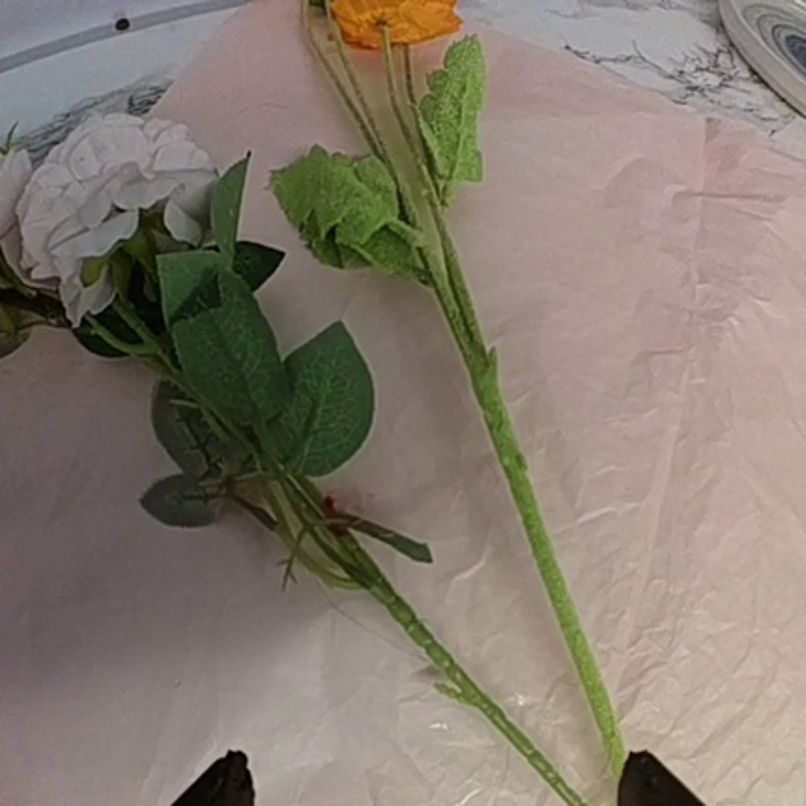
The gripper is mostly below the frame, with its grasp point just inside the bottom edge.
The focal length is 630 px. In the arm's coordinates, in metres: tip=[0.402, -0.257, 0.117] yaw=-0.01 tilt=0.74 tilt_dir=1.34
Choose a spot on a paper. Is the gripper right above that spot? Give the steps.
Paper: at (750, 388)
Where the gripper would land: (374, 719)
Gap right in the picture ≈ 0.165 m
Gap up in the picture ≈ 0.126 m
Picture right, in the arm's axes = (cos(yaw), sin(yaw)) = (cos(-0.01), sin(-0.01)) = (1.000, -0.010)
Picture up, in the arm's axes = (-sin(yaw), cos(yaw)) = (0.010, 1.000)
Move = gap right × picture right + gap up × picture up = 0.165 × (1.000, -0.010) + 0.126 × (0.010, 1.000) = (0.166, 0.124) m
Goal = tip + move = (0.402, -0.257) + (0.166, 0.124) = (0.568, -0.133) m
Distance to move = √(0.166² + 0.124²) = 0.207 m
Lined up (within 0.02 m)? 0.207 ≥ 0.02, so no
